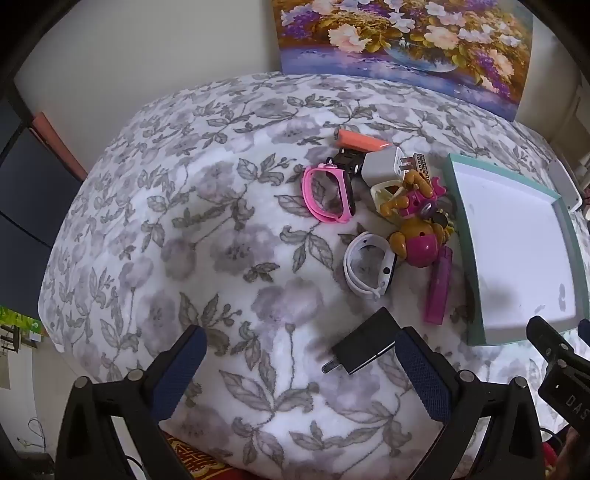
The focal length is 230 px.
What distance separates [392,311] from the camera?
0.636 feet

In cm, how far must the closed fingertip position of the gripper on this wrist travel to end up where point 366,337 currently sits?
5.8

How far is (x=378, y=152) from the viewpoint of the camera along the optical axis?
229 millimetres

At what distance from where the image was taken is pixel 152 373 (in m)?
0.06

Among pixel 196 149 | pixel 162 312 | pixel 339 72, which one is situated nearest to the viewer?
pixel 162 312

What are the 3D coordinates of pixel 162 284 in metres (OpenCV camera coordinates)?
(-0.159, 0.028, 0.230)

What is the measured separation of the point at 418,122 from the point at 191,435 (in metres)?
0.53

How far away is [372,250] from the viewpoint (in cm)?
21.8

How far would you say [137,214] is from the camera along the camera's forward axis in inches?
11.01

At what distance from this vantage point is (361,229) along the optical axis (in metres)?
0.23

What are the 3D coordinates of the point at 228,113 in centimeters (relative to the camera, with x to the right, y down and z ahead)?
(-13.4, -27.8, 35.0)

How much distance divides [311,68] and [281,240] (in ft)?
1.41

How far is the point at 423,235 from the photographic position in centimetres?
16.2

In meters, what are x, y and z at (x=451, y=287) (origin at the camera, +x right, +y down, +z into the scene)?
(0.156, 0.028, 0.193)

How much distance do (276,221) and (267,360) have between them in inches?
5.64

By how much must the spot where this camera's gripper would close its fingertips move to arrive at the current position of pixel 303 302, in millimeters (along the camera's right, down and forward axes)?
(4, 5, 76)

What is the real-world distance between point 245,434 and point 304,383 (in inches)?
3.13

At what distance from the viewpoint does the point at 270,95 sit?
358mm

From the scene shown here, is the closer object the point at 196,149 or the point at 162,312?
the point at 162,312

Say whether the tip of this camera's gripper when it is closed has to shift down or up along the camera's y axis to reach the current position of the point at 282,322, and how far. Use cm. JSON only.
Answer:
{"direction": "down", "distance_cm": 2.2}

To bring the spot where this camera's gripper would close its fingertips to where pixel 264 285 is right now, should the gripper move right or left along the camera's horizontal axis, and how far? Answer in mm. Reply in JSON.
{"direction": "left", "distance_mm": 33}

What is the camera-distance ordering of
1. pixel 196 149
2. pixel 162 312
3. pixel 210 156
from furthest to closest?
pixel 196 149, pixel 210 156, pixel 162 312

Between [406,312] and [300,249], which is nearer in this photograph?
[406,312]

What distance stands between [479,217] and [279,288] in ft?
0.85

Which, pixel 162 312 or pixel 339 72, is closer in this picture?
pixel 162 312

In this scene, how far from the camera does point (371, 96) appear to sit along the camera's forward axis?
32.3cm

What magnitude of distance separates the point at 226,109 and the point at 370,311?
1.418 feet
